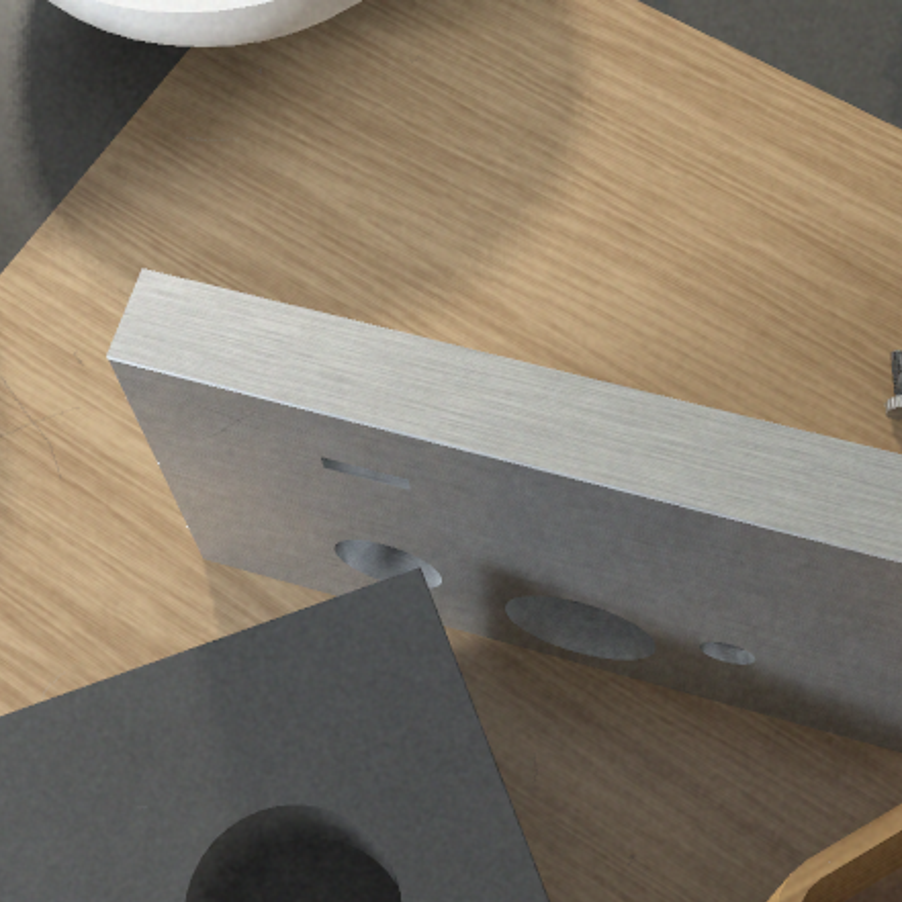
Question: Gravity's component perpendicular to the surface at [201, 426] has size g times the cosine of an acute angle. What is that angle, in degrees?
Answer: 90

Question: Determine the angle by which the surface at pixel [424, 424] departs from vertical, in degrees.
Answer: 89

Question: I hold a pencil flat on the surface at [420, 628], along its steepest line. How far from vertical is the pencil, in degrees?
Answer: 90

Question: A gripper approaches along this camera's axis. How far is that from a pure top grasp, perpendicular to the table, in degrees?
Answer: 24

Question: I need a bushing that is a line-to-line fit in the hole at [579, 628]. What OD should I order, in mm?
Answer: 41

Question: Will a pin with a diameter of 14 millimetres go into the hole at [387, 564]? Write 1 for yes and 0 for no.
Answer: 1

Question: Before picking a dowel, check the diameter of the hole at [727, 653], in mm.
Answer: 14

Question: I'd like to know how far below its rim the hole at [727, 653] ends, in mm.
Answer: 4

